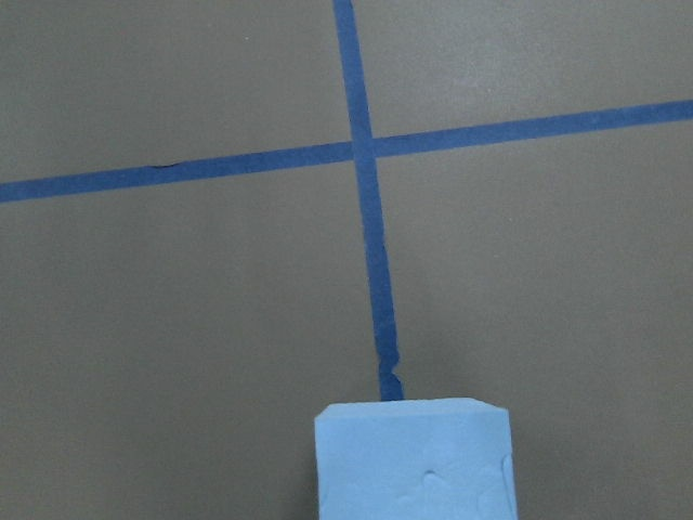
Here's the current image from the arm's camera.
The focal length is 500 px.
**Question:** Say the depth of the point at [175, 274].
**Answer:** 22.8 centimeters.

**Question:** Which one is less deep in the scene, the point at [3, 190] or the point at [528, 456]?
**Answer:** The point at [528, 456].

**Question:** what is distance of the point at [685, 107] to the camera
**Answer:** 22.9 centimeters.

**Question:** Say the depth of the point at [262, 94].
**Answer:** 24.3 centimeters.

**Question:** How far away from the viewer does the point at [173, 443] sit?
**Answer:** 21.4 centimeters.

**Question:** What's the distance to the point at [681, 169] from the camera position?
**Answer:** 22.5 centimeters.

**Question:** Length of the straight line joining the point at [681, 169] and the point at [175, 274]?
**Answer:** 23.4 centimeters.

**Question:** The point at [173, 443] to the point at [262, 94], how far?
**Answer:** 16.5 centimeters.

